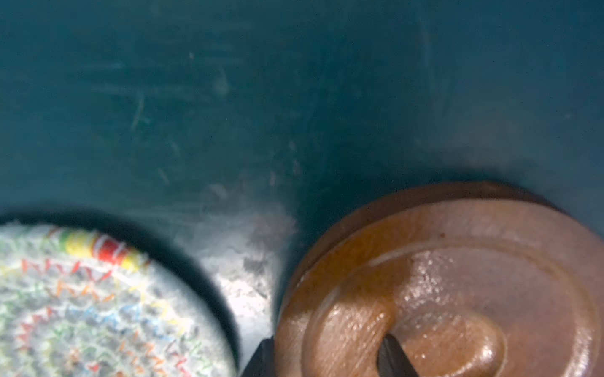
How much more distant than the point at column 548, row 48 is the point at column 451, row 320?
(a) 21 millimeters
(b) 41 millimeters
(a)
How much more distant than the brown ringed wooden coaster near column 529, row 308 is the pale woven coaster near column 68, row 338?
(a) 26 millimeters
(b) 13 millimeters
(a)
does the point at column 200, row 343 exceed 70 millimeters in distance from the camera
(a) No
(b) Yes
(b)
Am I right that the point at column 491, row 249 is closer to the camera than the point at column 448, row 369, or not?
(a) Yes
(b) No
(a)
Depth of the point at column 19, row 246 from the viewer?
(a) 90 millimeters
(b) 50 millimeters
(a)
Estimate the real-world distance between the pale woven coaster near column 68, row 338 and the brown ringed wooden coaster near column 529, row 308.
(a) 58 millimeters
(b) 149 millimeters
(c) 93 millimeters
(b)
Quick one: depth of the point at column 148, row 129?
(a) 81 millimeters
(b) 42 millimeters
(a)
